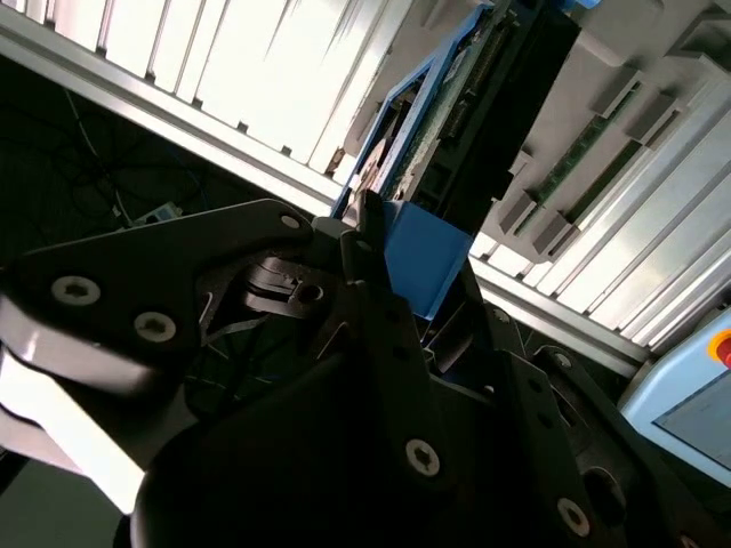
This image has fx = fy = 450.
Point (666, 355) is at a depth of 17 inches.
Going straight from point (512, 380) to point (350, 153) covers 12 inches.
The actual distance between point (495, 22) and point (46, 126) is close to 56 inches.
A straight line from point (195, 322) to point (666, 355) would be 19 inches long.
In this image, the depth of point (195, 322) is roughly 3 inches.
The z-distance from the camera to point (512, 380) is 4 inches.
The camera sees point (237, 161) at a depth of 15 inches.
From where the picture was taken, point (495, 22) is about 5 inches away.
